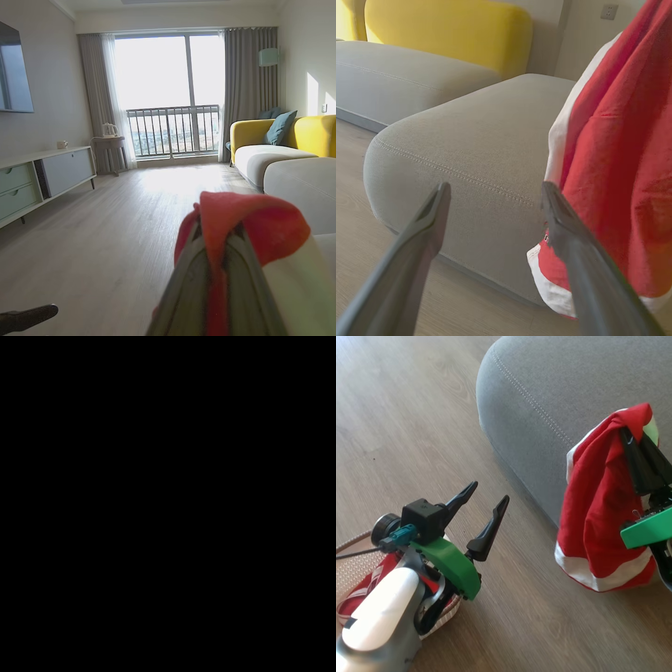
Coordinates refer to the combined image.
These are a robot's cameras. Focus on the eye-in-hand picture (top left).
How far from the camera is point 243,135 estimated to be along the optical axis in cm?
269.4

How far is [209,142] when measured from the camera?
379.3 cm

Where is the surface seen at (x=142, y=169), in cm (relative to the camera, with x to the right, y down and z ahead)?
(-36.0, 2.3, 358.3)

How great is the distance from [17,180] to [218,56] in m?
3.137

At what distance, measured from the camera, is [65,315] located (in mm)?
929

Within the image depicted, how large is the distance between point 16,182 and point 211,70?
303.5 centimetres

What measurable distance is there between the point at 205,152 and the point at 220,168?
0.725 metres

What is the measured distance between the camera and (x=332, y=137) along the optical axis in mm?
1520

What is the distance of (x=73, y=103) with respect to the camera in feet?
10.503

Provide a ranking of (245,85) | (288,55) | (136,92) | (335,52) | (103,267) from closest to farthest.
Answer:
(103,267), (335,52), (288,55), (245,85), (136,92)

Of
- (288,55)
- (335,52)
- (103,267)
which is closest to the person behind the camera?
(103,267)

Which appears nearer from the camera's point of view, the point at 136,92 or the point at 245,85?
the point at 245,85

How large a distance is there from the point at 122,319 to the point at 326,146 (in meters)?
1.684

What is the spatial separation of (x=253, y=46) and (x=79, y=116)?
2635mm

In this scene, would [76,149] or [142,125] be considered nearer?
[76,149]

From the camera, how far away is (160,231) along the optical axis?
4.940 ft

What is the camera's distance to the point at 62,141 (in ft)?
8.599

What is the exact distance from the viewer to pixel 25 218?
2.074 meters

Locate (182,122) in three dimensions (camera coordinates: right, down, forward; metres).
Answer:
(0.253, -0.753, 3.795)

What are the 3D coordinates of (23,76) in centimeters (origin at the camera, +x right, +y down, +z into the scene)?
(-125.3, -80.6, 228.2)

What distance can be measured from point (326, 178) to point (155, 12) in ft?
11.322

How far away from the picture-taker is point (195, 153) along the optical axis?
149.64 inches

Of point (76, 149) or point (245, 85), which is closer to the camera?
point (76, 149)
